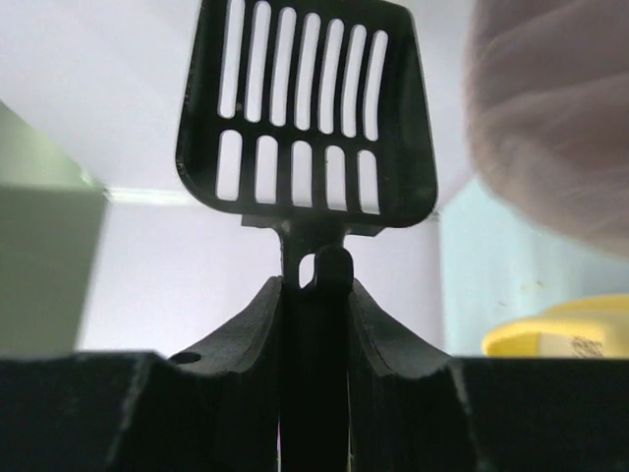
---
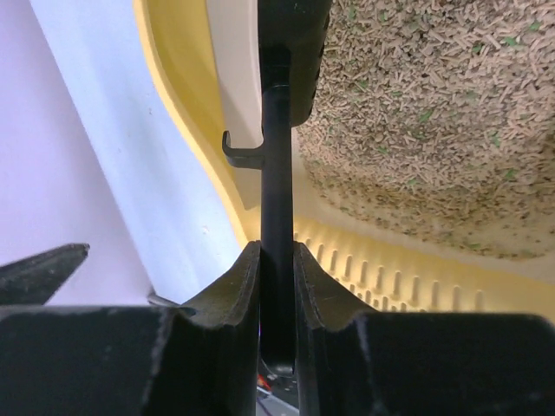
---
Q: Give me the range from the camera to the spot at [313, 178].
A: It's about 33.4 centimeters away.
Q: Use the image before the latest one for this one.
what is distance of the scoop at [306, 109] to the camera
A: The depth is 17.3 centimeters.
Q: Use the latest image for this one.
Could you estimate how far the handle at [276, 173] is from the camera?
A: Approximately 13.4 centimeters.
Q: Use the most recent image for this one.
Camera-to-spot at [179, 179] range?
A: The camera is 49.2 centimeters from the spot at [179, 179].
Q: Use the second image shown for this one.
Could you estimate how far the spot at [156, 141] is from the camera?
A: That's 48.9 centimeters.
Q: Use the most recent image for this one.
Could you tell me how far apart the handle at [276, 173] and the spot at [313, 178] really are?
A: Just about 20.4 centimeters.
